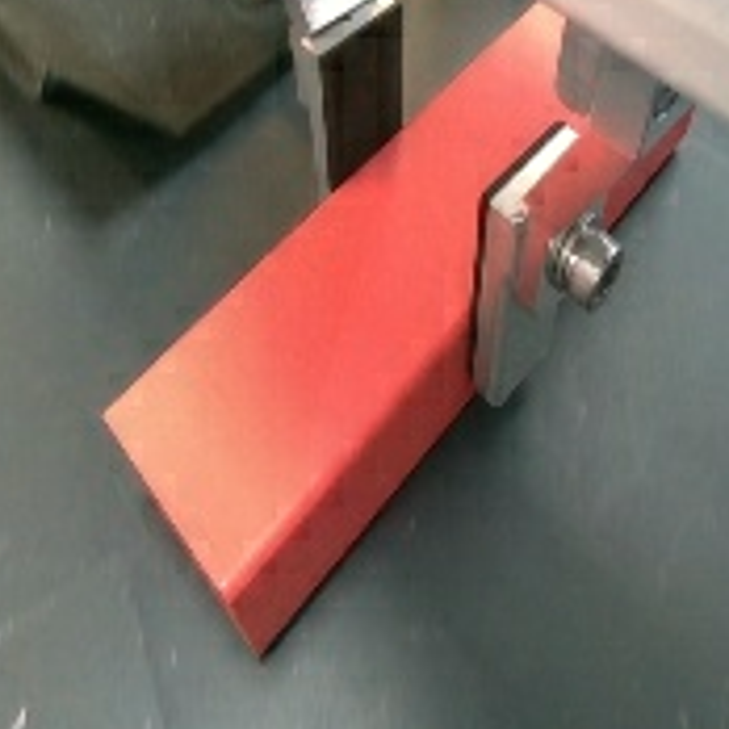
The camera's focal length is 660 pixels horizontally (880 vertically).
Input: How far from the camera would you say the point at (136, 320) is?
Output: 0.166 meters
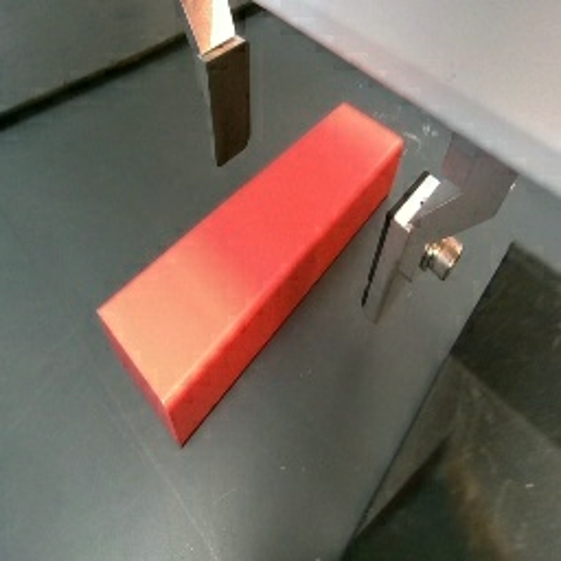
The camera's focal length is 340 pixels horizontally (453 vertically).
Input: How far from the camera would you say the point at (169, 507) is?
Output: 0.112 meters
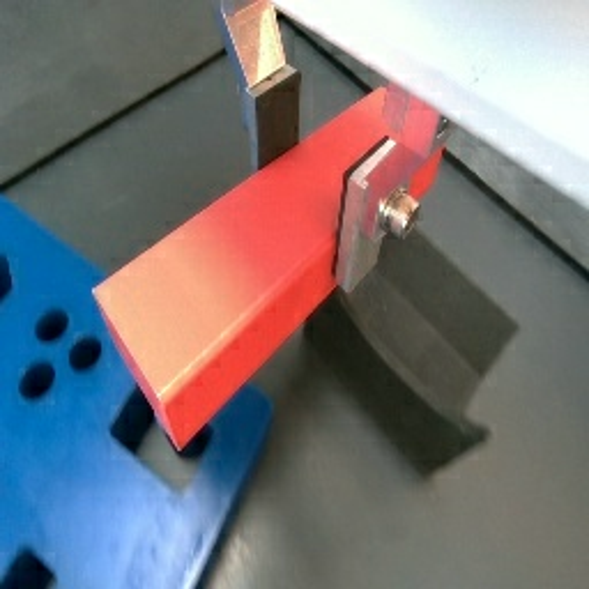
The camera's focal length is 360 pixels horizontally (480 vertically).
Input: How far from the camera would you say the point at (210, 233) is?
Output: 0.130 meters
